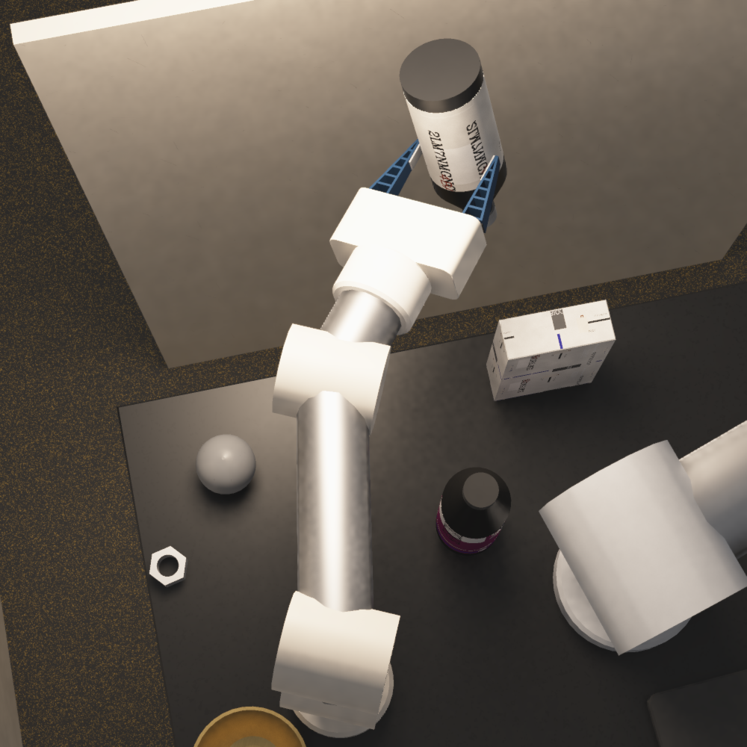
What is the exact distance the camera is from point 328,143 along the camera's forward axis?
1.76 metres

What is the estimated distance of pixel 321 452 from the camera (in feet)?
4.07

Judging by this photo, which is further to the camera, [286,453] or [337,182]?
[337,182]

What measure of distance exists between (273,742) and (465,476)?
0.32 m

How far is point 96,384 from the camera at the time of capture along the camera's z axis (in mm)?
2498

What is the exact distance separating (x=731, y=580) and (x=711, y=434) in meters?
0.51

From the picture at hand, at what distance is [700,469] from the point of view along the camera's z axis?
1096 millimetres

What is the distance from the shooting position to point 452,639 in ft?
4.92

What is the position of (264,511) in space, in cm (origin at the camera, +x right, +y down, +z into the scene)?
(-10.5, 13.2, 153.0)

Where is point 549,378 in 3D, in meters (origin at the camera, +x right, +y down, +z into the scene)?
(0.166, 0.005, 1.507)

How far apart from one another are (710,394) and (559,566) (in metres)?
0.24

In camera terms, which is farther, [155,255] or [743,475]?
[155,255]

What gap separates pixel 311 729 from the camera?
144.9 cm

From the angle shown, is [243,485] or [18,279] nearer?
[243,485]

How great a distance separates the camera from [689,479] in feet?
3.58

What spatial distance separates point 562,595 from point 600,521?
43.0 cm

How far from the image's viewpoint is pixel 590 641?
1.49 metres
